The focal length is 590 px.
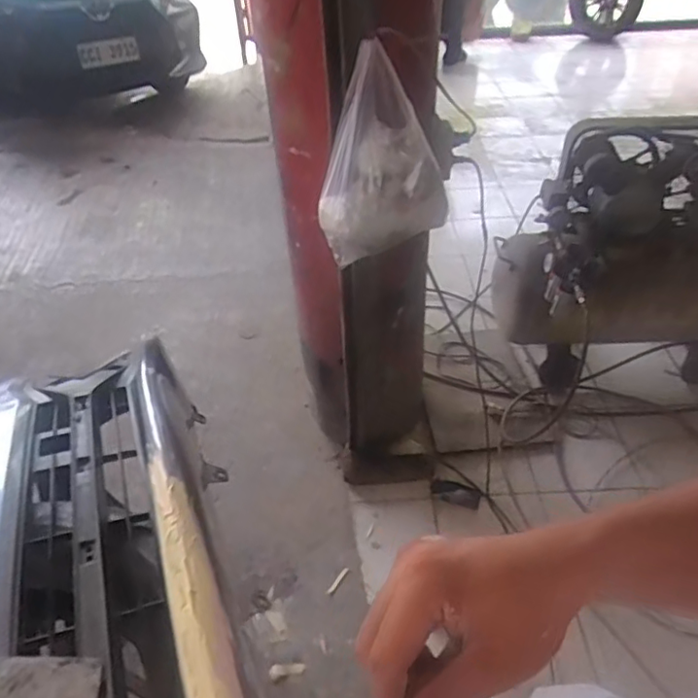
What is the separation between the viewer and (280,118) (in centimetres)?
131.9

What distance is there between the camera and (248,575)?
1.585 metres

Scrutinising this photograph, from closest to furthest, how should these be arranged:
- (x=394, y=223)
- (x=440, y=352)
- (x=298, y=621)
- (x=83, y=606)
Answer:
(x=83, y=606) < (x=394, y=223) < (x=298, y=621) < (x=440, y=352)

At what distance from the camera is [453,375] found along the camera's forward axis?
2.163m

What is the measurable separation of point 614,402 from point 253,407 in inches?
49.16

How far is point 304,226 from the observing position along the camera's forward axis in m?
1.467

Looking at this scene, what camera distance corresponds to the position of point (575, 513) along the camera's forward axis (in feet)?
5.748

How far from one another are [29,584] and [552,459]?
154.8 centimetres

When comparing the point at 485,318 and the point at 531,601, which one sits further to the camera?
the point at 485,318

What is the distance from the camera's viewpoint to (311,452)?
1951 millimetres

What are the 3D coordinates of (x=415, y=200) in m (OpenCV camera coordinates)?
(0.135, -0.300, 1.200)

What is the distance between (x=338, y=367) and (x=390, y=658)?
140.3 cm

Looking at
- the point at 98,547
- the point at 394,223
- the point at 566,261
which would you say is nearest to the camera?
the point at 98,547

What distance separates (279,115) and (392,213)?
1.201 feet

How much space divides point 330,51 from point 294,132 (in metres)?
0.236

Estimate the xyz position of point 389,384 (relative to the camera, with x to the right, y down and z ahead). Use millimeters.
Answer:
(128, 113, 1878)

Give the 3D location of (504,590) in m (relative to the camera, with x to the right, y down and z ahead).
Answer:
(0.075, 0.117, 0.288)

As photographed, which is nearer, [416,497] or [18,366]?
[416,497]

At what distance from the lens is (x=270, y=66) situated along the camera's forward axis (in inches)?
50.26

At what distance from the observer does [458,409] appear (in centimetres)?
201.2

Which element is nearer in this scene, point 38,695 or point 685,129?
point 38,695

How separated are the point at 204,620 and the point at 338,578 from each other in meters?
1.076

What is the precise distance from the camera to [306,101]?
4.008ft
